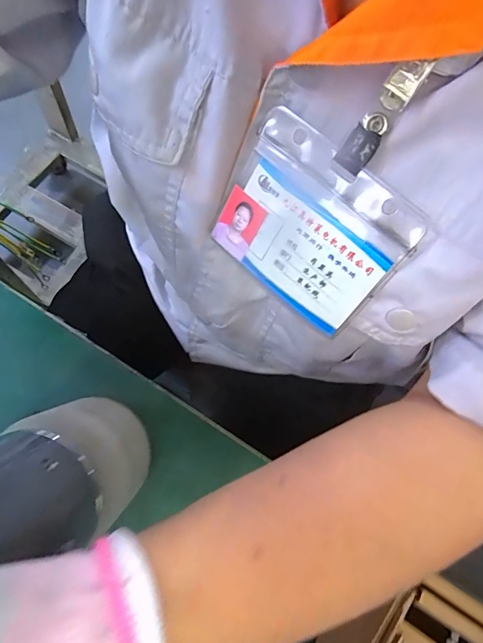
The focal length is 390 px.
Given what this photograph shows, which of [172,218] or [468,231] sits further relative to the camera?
[172,218]

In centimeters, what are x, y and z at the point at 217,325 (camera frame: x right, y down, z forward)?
(-1.9, 0.4, 30.2)

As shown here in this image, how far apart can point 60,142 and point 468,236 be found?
1.260 m

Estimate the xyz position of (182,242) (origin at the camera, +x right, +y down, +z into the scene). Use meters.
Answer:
(-0.038, -0.051, 0.251)

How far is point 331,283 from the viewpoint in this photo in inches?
7.67

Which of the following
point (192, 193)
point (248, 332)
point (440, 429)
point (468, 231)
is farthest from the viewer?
point (248, 332)

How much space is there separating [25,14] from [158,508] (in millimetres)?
328

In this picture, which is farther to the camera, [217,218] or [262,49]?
[217,218]

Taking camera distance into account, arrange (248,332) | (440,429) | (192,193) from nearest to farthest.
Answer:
(440,429) → (192,193) → (248,332)

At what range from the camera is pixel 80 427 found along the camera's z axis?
24.8 cm

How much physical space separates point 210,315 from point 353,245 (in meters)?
0.137

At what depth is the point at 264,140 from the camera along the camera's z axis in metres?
0.193

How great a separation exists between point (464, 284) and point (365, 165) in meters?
0.068

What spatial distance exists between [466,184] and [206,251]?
14.1cm

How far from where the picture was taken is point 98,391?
32.3 centimetres

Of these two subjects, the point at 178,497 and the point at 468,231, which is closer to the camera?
the point at 468,231

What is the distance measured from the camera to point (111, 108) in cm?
19.6

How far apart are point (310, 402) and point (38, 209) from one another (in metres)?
0.916

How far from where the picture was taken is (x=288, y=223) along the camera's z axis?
19.9 cm

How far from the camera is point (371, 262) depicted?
0.180 meters

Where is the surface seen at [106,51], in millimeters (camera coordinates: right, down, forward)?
(-64, -127, 181)

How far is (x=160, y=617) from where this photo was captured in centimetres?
11.2

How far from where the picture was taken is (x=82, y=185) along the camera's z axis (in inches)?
49.46
